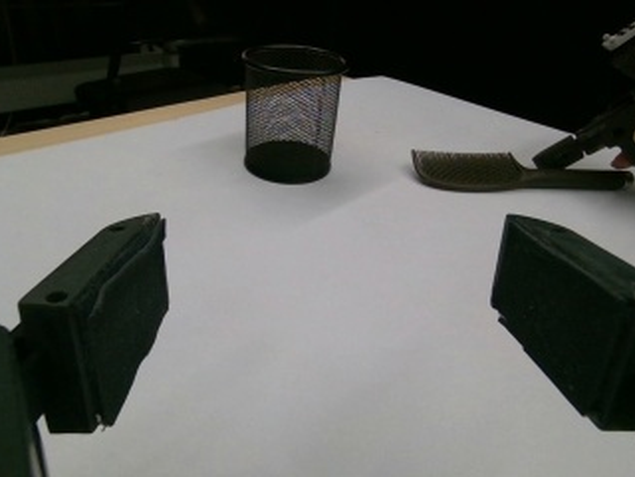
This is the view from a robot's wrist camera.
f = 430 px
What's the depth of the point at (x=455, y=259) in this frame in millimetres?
317 mm
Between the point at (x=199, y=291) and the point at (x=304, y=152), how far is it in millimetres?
164 mm
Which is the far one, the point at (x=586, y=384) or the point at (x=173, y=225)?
The point at (x=173, y=225)
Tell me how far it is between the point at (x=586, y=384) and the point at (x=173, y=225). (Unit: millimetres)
284 mm
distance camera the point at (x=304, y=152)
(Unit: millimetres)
371 mm
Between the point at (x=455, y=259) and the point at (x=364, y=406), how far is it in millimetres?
148 mm
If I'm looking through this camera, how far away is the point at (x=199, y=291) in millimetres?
263 mm
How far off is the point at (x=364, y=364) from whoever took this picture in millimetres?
230 mm
